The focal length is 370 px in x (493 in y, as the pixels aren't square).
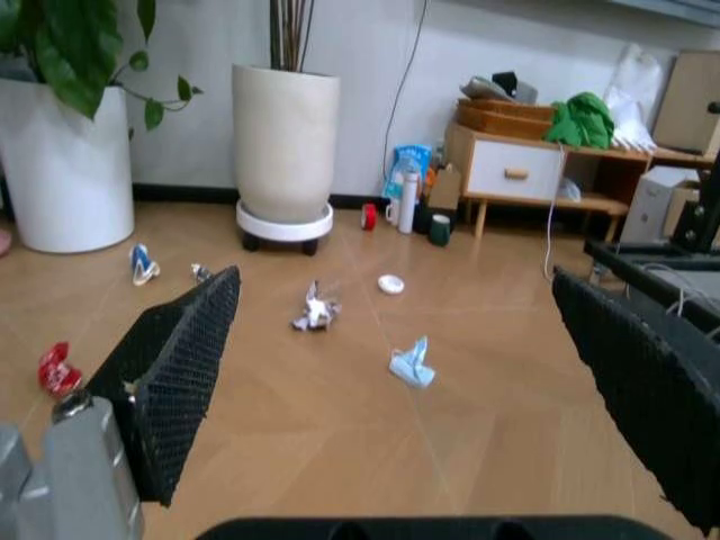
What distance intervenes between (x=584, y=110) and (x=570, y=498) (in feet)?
5.401

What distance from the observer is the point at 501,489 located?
711 millimetres

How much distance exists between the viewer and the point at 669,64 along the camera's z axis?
209.8 cm

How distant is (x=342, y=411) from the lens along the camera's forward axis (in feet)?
2.709

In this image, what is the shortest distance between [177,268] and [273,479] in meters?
0.797

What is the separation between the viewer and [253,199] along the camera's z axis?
134.3 cm

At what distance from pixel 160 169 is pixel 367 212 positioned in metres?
0.989

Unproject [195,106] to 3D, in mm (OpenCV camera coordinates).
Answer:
(-739, -572, 1646)

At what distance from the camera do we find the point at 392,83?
179.4cm

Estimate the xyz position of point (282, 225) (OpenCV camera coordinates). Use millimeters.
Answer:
(-275, -132, 1355)

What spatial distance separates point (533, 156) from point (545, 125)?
0.425 feet

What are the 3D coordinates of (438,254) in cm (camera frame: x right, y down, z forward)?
(36.6, -5.9, 160.5)

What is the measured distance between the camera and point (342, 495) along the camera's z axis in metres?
0.663

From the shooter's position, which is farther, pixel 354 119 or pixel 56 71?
pixel 354 119

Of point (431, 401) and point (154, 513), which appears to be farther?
point (431, 401)

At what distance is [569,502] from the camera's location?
2.314 ft

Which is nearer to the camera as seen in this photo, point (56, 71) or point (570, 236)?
point (56, 71)

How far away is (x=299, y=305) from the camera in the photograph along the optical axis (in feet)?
3.768

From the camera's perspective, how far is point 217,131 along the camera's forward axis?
1693mm

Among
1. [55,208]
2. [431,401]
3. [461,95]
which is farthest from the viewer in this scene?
[461,95]

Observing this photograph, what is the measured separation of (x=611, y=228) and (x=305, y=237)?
5.632 ft

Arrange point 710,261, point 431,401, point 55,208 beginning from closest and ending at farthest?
point 431,401 < point 55,208 < point 710,261

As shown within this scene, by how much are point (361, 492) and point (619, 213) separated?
192.3 cm
